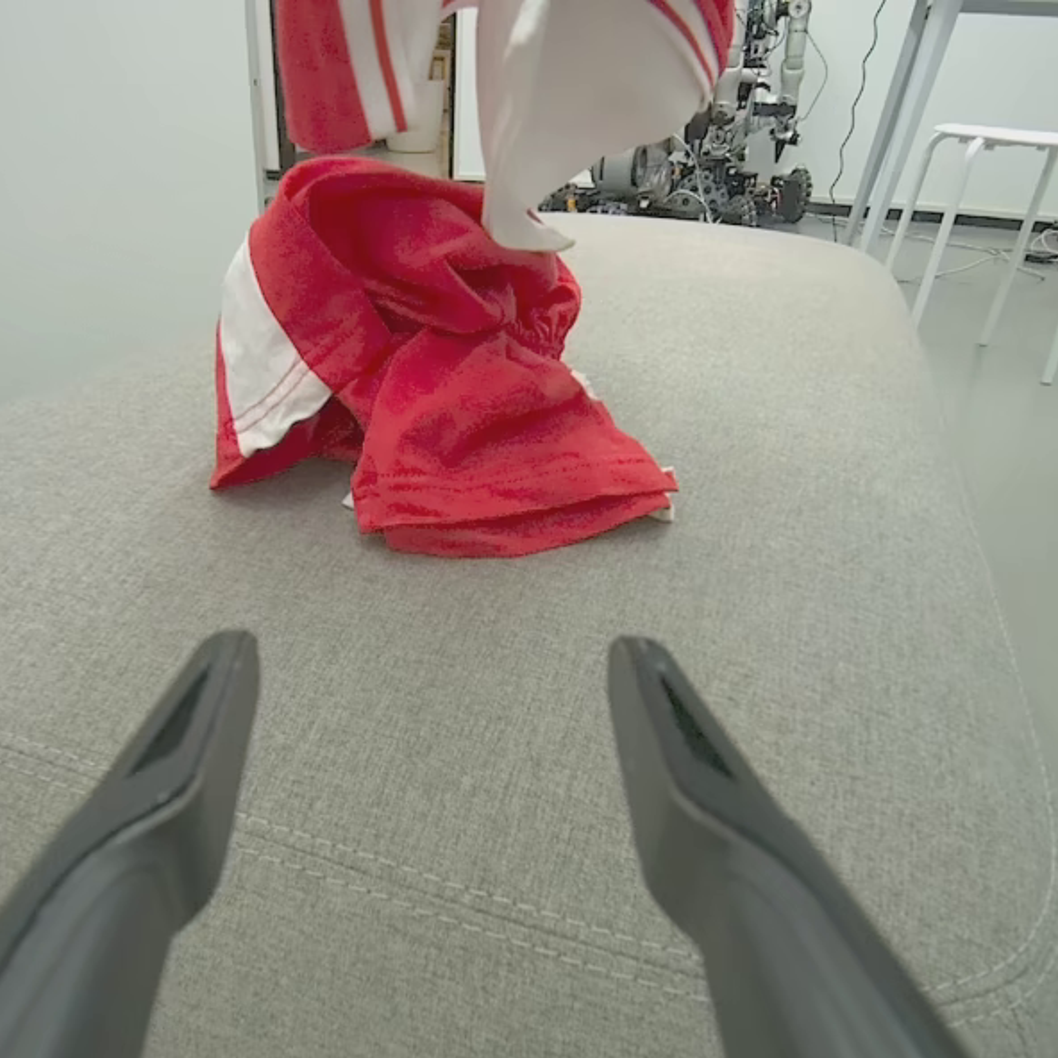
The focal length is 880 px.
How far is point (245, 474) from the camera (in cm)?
34.5
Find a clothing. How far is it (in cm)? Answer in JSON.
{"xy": [395, 324], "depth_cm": 32.3}
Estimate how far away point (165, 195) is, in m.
1.02
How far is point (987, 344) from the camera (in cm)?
188.2
